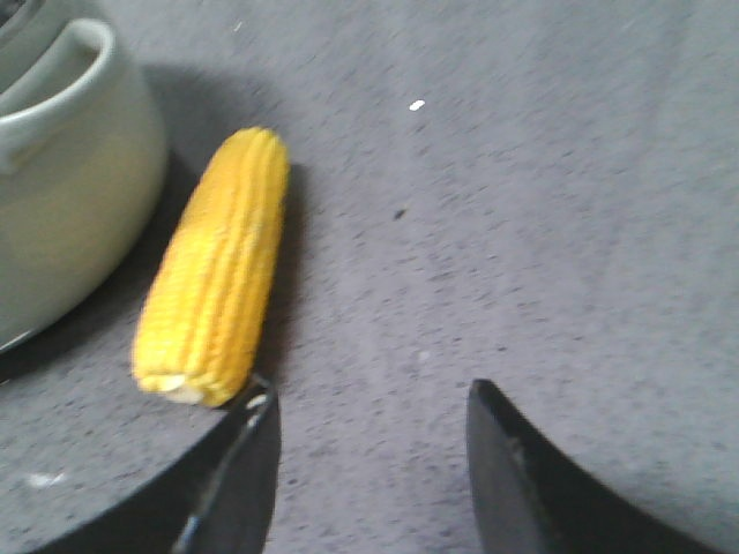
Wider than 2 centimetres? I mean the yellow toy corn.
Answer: Yep.
